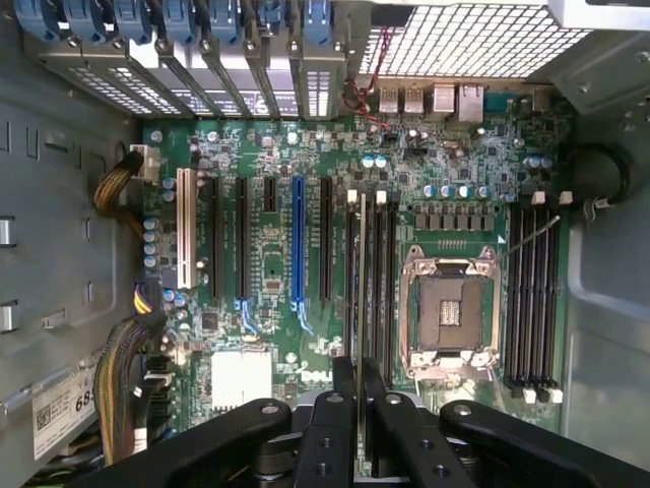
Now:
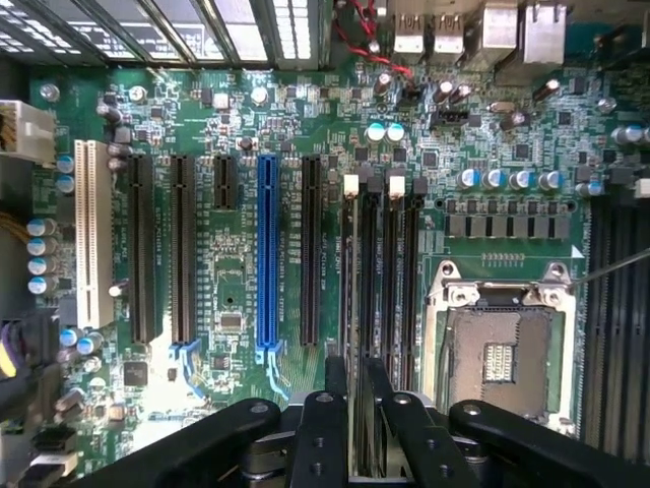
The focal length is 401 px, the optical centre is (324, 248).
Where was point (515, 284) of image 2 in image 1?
[460, 260]
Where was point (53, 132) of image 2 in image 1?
[159, 162]
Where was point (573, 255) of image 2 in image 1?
[498, 241]
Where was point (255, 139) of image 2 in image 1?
[289, 166]
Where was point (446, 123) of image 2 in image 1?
[413, 156]
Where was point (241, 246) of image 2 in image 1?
[280, 236]
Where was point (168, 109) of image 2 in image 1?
[232, 146]
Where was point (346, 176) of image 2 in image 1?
[349, 190]
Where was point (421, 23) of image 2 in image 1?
[396, 94]
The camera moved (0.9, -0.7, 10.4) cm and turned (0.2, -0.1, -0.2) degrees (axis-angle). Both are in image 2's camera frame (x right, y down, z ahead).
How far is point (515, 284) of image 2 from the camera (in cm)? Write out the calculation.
Match in image 1: (460, 260)
Lens distortion: small
Corrected for the turn = (460, 260) rotated by (-0.2, 0.1, 0.2) degrees = (461, 262)
Disparity in x = 461 - 515 = -54 px
Pixels from centre = 461 - 324 = 137 px
Depth = (focal length · move right - pixels from centre · move ahead) / disparity = (401 · 0.9 - 137 · 10.4) / (-54) = (360.9 - 1424.8) / (-54) = -1063.9 / (-54) = 19.7 cm
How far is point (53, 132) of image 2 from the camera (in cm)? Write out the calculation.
Match in image 1: (159, 162)
Lens distortion: small
Corrected for the turn = (159, 162) rotated by (-0.2, 0.1, 0.2) degrees = (160, 163)
Disparity in x = 160 - 53 = 107 px
Pixels from centre = 160 - 324 = -164 px
Depth = (focal length · move right - pixels from centre · move ahead) / disparity = (401 · 0.9 - (-164) · 10.4) / 107 = (360.9 - (-1705.6)) / 107 = 2066.5 / 107 = 19.3 cm
